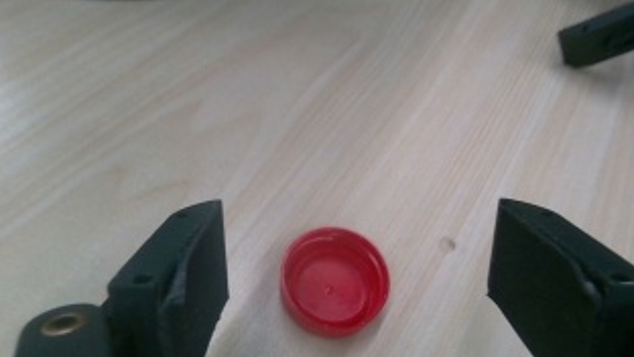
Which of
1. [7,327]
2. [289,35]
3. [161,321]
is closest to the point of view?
[161,321]

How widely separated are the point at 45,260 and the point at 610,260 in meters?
0.143

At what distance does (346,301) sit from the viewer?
13.6 centimetres

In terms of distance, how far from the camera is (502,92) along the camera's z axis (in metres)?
0.210

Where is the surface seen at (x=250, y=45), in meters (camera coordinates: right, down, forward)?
(-0.029, -0.059, 0.198)

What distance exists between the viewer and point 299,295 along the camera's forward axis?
5.31 inches

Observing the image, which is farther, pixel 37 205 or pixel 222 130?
pixel 222 130

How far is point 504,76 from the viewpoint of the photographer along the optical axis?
0.217 m

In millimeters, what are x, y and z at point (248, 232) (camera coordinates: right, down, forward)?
(-23, 18, 146)

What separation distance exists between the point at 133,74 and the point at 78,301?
93 mm

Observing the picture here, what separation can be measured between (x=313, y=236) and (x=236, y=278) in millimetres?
28

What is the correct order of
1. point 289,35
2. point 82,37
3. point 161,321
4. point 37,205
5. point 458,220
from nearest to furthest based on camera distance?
point 161,321
point 37,205
point 458,220
point 82,37
point 289,35

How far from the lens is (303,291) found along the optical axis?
0.446 ft

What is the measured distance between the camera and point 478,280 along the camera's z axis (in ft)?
0.493

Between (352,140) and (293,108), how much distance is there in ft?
0.091

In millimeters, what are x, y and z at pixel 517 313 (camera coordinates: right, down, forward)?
(42, 28, 91)

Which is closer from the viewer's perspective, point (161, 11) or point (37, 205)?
point (37, 205)

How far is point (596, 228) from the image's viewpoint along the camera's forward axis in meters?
0.172

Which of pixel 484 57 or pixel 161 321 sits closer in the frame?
pixel 161 321

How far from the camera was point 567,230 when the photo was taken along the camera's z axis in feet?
0.278

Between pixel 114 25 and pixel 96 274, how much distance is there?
11.4cm

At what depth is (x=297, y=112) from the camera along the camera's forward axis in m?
0.180

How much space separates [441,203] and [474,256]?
2.3 centimetres
